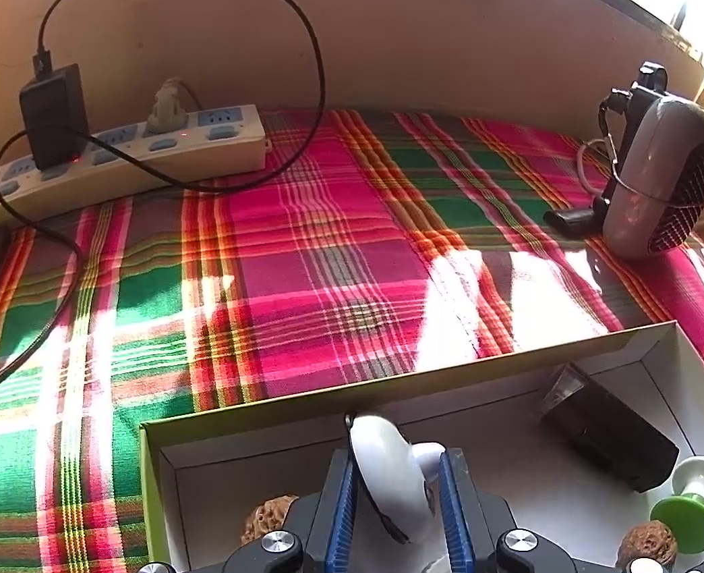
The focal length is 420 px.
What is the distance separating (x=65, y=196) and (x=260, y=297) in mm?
172

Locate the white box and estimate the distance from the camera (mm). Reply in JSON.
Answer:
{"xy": [683, 369], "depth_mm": 160}

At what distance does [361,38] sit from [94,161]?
0.827 feet

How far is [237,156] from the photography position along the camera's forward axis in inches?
10.37

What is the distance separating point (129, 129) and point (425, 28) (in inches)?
10.91

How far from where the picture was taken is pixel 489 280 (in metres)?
0.219

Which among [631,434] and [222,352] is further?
[222,352]

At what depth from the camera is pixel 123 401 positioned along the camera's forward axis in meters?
0.146

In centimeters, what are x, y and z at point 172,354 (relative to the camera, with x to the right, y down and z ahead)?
(-7.7, 2.6, 16.4)

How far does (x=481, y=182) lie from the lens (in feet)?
1.019

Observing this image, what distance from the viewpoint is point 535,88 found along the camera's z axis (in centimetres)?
42.0

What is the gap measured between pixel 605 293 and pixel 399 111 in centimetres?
27.3

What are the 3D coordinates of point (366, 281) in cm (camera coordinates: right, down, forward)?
(0.7, -0.2, 20.9)

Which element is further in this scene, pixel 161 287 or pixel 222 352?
pixel 161 287

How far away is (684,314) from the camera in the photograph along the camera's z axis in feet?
0.768

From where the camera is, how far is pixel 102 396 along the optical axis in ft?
0.480

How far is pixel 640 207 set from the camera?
0.228m

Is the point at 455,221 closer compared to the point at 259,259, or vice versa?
the point at 259,259
